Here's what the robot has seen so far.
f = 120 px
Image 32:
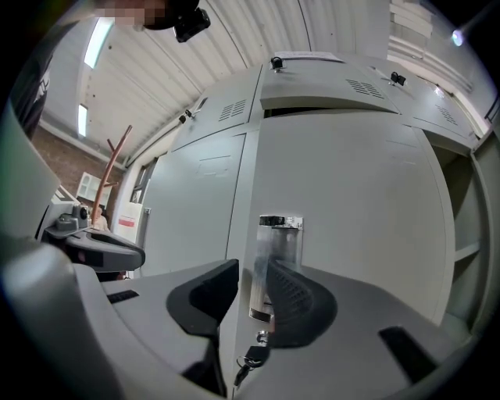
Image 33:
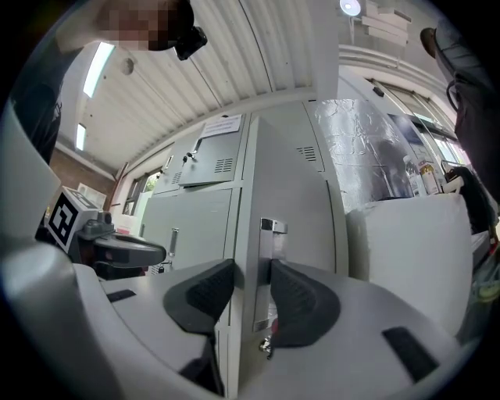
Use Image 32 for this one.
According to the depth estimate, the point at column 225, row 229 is 150 mm from the camera.
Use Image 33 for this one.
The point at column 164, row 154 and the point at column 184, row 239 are 2536 mm apart.
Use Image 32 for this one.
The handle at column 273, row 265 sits 95 mm from the camera.
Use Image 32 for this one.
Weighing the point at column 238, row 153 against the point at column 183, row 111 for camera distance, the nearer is the point at column 238, row 153.
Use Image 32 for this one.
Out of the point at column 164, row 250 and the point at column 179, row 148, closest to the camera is the point at column 164, row 250.
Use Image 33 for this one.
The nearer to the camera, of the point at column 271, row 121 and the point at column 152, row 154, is the point at column 271, row 121.
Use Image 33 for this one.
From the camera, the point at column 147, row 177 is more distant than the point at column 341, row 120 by 2341 mm.
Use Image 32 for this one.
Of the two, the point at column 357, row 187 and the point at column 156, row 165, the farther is the point at column 156, row 165.
